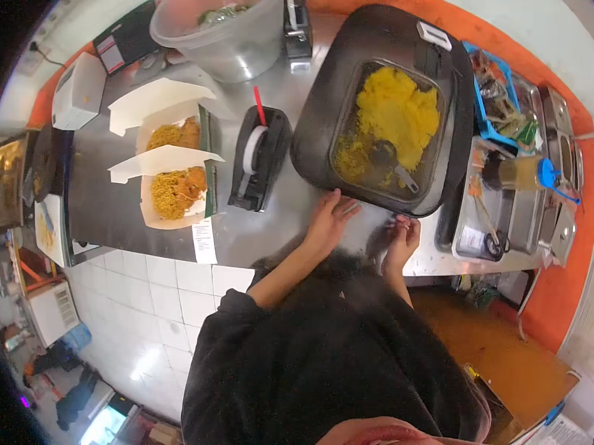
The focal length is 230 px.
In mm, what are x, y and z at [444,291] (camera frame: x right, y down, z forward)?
(754, 364, 963)

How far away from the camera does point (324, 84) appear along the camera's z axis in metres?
0.40

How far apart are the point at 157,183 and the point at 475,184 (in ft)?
2.54

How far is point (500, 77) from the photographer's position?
0.33 meters

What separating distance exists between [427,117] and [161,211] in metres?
0.63

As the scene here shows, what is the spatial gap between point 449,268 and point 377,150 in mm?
347

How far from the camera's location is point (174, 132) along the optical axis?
440mm

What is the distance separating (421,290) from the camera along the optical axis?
39.27 inches

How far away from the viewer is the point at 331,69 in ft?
1.28

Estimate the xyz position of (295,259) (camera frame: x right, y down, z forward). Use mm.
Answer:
(-3, 60, 369)

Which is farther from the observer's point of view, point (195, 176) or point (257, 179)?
point (195, 176)

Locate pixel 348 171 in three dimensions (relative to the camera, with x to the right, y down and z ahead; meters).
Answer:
(0.103, -0.104, 0.443)

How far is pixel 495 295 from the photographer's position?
836 mm

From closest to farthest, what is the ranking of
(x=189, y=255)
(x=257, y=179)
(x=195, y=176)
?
(x=257, y=179) → (x=195, y=176) → (x=189, y=255)

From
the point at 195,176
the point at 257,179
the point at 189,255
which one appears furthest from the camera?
the point at 189,255

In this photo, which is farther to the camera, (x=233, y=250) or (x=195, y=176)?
(x=233, y=250)

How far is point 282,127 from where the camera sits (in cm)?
39.2

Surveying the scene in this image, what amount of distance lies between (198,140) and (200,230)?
8.10 inches

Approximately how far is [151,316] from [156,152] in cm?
184.9

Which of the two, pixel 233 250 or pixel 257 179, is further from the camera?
pixel 233 250

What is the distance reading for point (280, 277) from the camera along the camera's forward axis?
1.200 ft

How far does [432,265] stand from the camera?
0.48 metres

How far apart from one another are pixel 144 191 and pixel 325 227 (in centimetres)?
41.7
